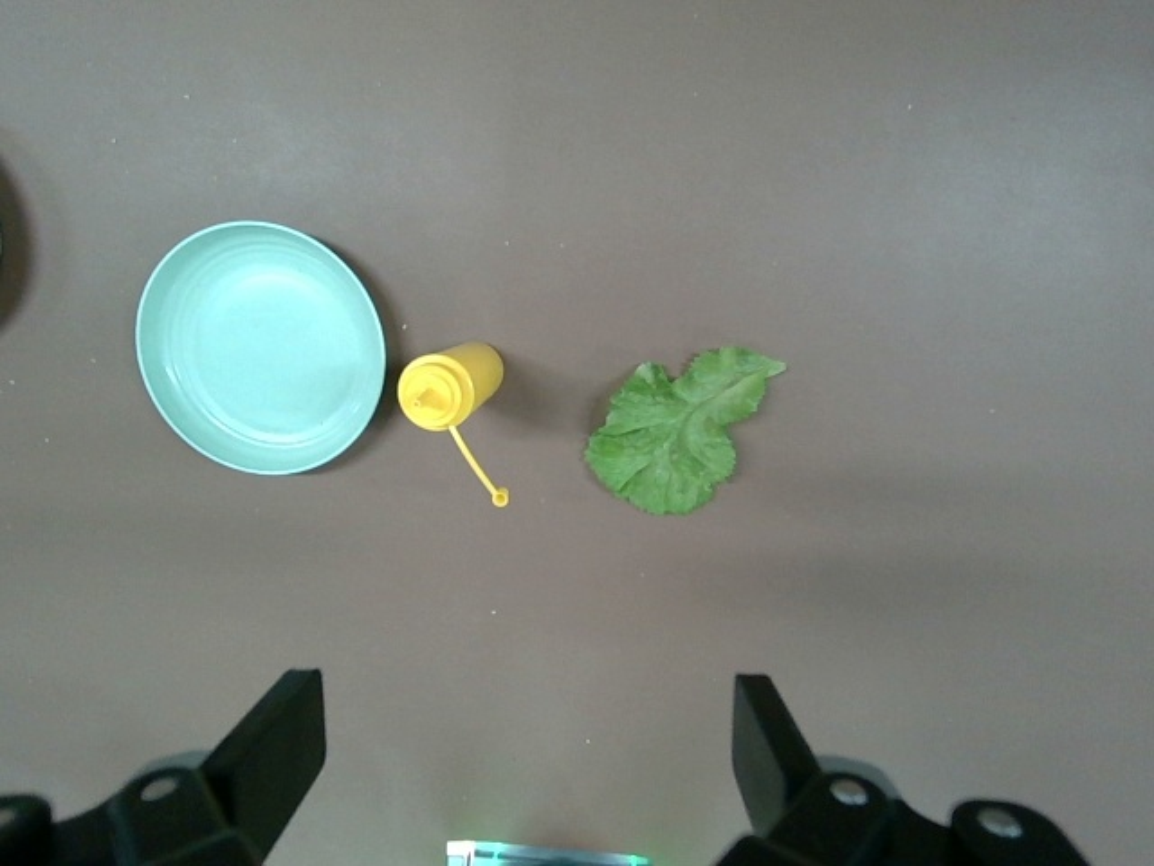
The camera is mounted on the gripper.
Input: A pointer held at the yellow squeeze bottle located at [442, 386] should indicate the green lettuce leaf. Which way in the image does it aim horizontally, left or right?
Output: right
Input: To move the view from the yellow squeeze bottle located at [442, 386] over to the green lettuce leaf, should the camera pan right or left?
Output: right
